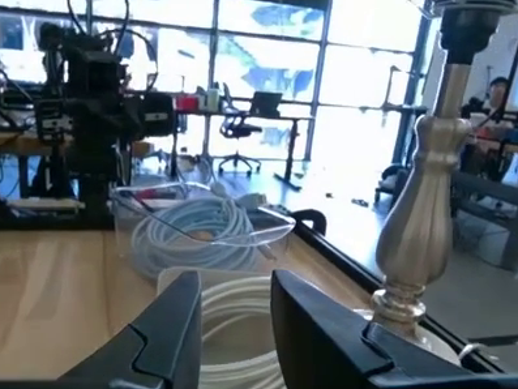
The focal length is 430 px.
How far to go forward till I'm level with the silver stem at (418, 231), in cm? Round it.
23 cm ahead.
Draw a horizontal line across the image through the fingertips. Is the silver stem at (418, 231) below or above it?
The silver stem at (418, 231) appears above the fingertips in the image.
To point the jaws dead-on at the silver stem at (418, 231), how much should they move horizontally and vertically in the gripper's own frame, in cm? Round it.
It's 16 cm to the right and 8 cm down in the gripper's frame.
